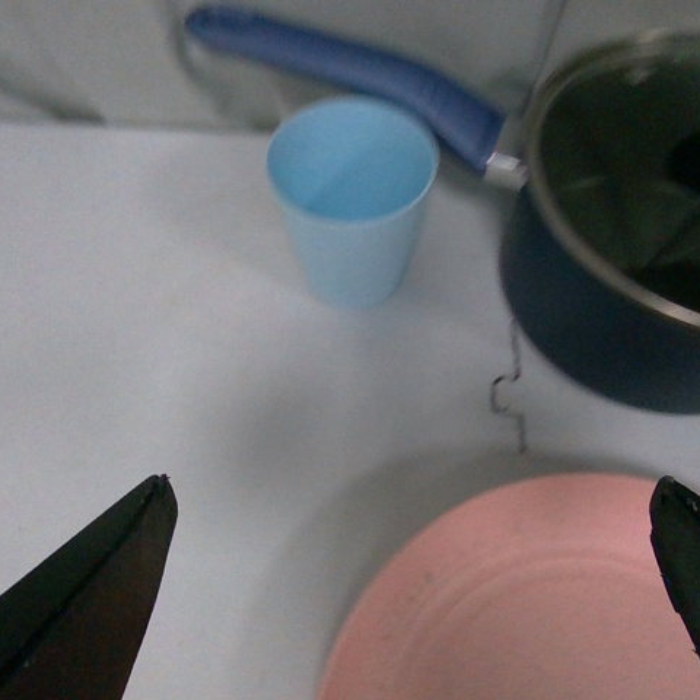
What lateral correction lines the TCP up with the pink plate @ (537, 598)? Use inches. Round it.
Right 3 in
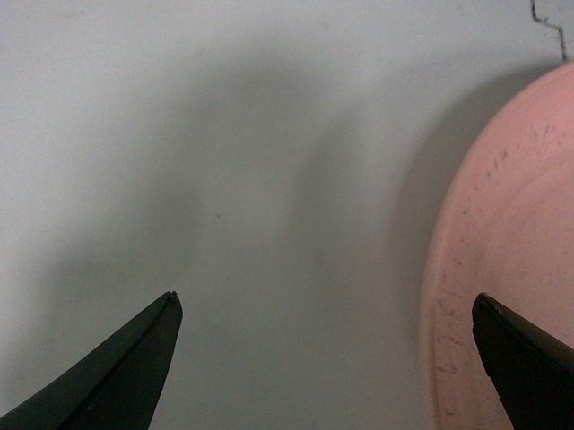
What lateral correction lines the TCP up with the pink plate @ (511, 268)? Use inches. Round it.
Right 3 in
